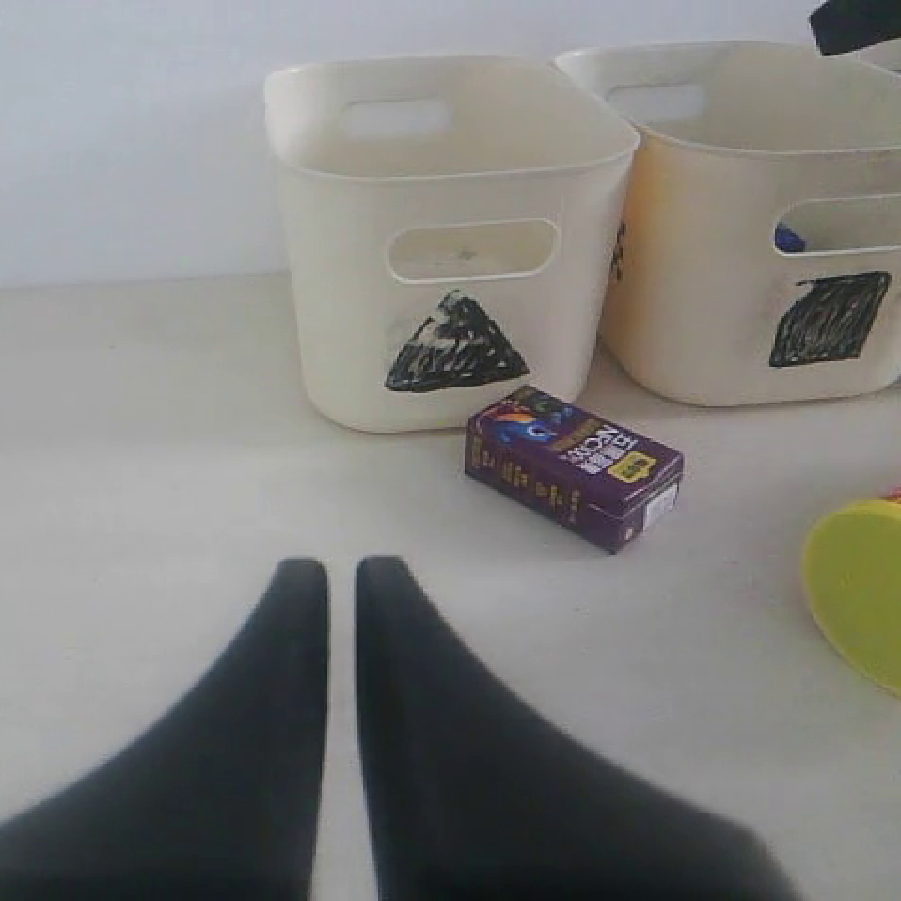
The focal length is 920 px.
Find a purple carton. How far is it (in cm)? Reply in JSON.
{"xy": [593, 474], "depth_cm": 39.5}
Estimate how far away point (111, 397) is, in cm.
52.8
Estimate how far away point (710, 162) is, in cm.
42.1
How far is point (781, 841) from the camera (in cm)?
28.5
